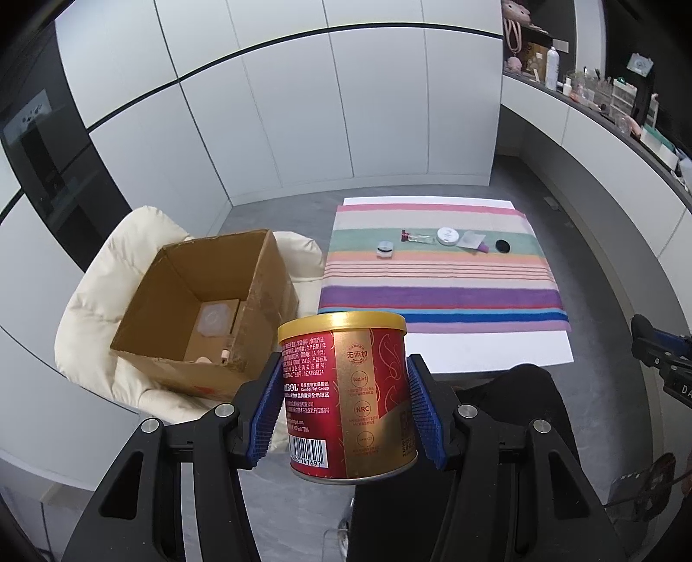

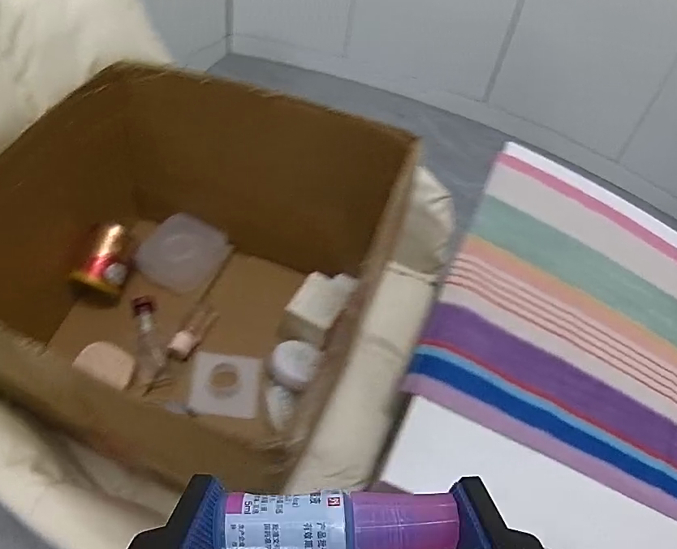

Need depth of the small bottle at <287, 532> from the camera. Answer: 99 millimeters.
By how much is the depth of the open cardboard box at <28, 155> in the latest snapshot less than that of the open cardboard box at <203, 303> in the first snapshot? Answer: 325 millimeters.
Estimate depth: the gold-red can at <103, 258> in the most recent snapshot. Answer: 478 millimeters.
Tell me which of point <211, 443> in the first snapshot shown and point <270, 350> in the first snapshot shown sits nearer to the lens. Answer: Point <211, 443> in the first snapshot shown.
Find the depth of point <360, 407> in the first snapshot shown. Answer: 88 millimeters.
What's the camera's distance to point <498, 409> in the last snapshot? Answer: 454 millimeters.
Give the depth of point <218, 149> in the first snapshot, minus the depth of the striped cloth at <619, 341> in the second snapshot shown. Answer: 917 millimeters.
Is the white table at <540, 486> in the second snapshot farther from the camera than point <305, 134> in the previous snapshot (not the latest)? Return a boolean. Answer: False
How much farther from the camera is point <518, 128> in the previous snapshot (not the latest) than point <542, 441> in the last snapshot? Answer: 1167 millimeters.
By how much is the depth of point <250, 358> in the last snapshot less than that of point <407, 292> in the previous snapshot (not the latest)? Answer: 91 millimeters.
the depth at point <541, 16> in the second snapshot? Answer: 1262 millimeters.
